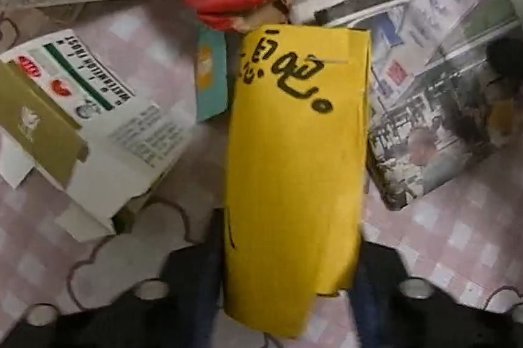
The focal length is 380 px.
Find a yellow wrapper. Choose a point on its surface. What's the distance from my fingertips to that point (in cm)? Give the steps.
Where the fingertips would meet: at (280, 221), depth ~ 13.1 cm
Yellow wrapper: at (296, 152), depth ~ 9.1 cm
Forward = object depth - fingertip depth = 9.1 - 13.1 = -4.0 cm
Right of the fingertips ~ 0.4 cm
Down from the fingertips ~ -2.8 cm
Total distance = sqrt(forward**2 + right**2 + down**2) = sqrt((-4.0)**2 + 0.4**2 + (-2.8)**2) = 4.9 cm
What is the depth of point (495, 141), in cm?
17.3
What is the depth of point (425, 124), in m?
0.170
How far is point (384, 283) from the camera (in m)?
0.083
